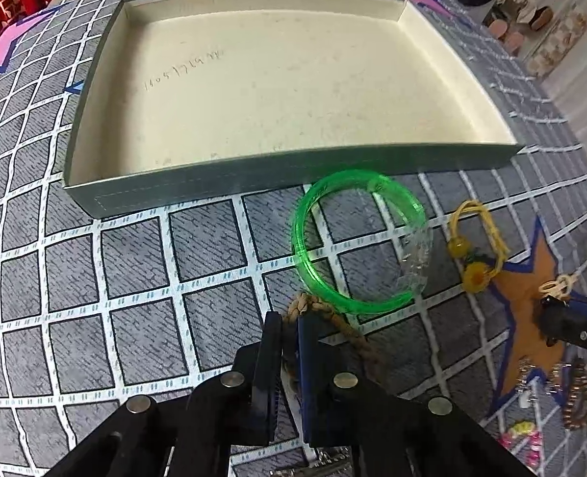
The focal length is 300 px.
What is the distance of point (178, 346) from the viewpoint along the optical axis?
0.125m

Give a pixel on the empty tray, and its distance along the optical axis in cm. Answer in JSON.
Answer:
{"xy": [287, 179], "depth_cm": 15.5}

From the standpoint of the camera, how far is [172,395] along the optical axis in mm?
116

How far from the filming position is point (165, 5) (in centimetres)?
19.7

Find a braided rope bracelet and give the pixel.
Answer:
(351, 339)

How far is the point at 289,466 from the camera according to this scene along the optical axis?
0.112 m

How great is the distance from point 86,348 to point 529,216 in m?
0.314

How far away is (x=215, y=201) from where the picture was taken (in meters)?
0.154

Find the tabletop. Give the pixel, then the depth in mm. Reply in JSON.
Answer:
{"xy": [42, 300], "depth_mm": 119}

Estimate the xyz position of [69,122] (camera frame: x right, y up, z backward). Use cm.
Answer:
(-15.7, 8.3, -15.8)

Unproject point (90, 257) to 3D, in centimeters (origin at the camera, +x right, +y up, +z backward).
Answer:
(-10.5, -0.9, -13.1)

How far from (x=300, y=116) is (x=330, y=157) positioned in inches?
2.10

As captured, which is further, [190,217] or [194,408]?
[190,217]

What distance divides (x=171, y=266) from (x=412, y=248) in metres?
0.128

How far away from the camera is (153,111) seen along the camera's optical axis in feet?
0.544

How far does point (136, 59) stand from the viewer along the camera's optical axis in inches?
7.20

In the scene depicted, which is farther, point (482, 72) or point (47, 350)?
point (482, 72)

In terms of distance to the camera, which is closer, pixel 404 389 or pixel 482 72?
pixel 404 389

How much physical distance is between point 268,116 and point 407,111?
0.347 feet

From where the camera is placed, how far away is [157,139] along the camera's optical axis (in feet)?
0.520
